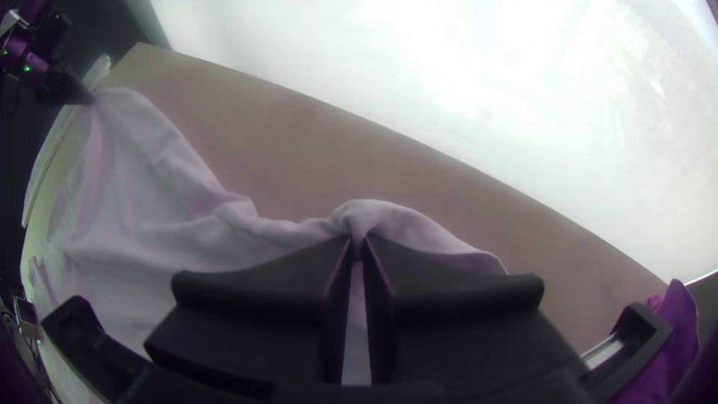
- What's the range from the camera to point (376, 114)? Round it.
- About 49 cm.
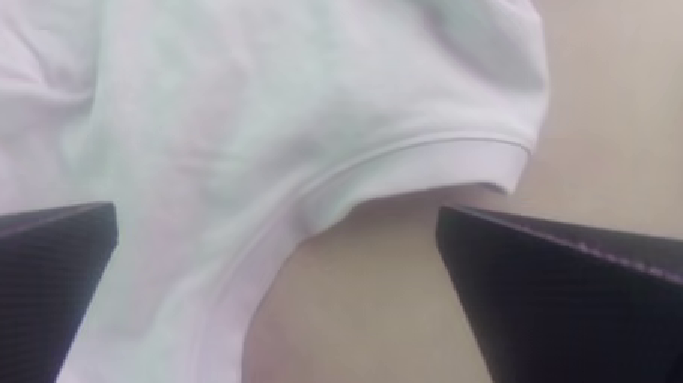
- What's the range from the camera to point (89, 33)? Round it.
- About 22 cm.
